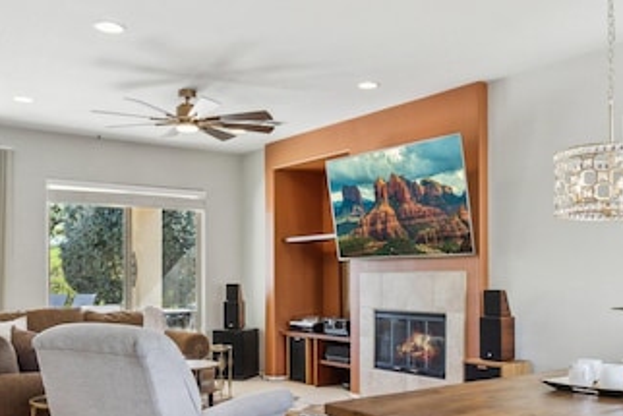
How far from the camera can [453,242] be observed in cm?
552

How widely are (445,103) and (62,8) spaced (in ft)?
9.96

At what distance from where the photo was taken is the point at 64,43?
466 cm

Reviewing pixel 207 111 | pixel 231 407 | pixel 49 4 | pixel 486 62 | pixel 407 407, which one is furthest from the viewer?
pixel 207 111

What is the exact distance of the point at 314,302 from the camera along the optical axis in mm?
7973

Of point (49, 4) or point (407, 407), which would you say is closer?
point (407, 407)

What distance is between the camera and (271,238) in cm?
772

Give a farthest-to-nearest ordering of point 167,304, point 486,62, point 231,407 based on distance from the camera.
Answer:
point 167,304 > point 486,62 > point 231,407

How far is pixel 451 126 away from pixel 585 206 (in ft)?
10.6

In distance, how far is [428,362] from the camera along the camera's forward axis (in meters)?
5.70

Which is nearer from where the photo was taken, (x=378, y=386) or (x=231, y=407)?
(x=231, y=407)

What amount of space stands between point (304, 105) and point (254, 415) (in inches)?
147

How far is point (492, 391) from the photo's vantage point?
7.41 feet

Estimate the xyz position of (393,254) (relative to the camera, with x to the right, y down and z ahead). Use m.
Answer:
(0.77, 0.44, 6.15)

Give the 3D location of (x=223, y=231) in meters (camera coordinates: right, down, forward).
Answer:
(-1.05, 0.30, 8.27)

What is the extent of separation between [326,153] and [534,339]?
9.92ft

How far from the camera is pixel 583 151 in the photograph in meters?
2.49

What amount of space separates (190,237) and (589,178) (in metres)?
6.20

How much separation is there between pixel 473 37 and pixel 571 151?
6.88ft

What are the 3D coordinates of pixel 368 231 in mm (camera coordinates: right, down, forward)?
(553, 233, 6405)

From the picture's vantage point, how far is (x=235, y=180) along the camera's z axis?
332 inches

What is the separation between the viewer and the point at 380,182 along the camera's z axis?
6.15 metres

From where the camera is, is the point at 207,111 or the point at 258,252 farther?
the point at 258,252
